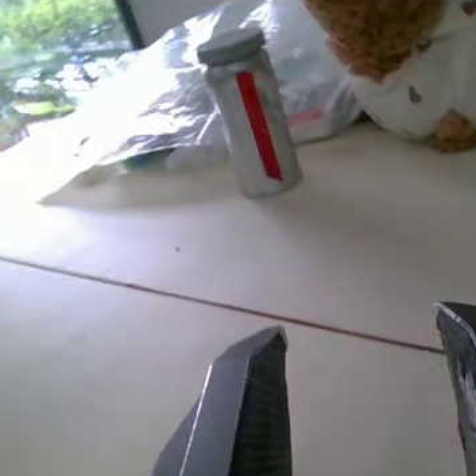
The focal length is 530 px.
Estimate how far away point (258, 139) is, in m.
0.386
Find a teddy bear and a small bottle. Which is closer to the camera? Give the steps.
Teddy bear: at (451, 64), depth: about 33.1 cm
Small bottle: at (240, 74), depth: about 36.9 cm
Compare the depths: 33.1 < 36.9
Answer: teddy bear
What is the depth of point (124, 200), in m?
0.417
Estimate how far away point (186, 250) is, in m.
0.335
